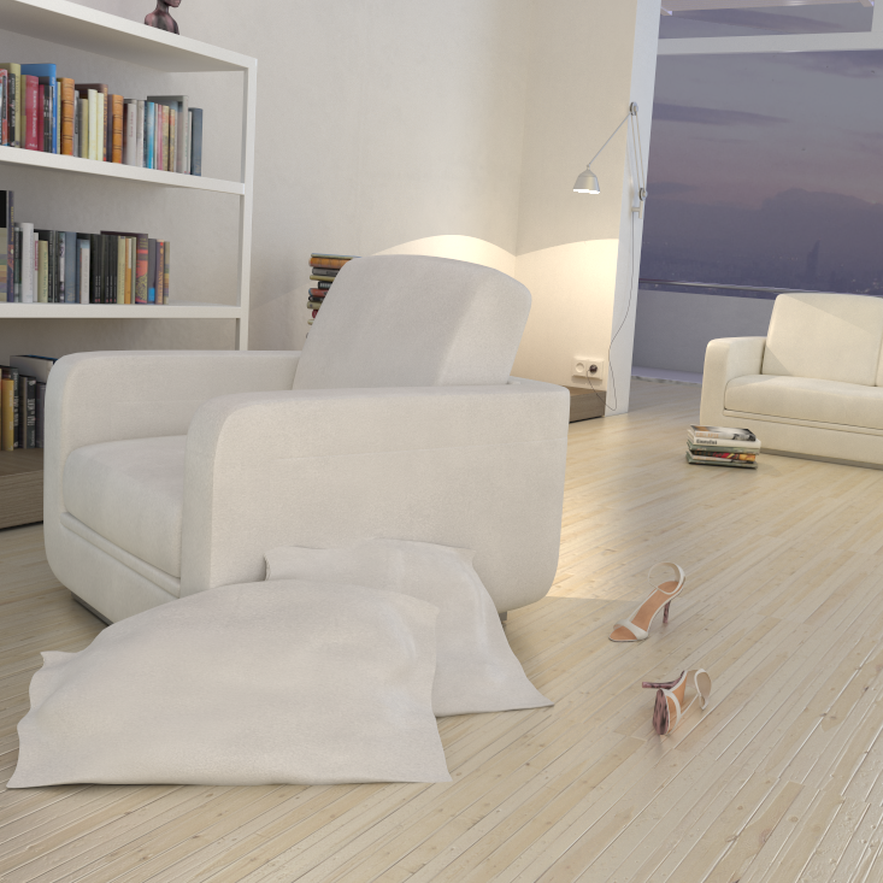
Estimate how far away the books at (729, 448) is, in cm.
517.6
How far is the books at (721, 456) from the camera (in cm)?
518.2
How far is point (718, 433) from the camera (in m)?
5.16
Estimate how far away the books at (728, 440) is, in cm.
517.2
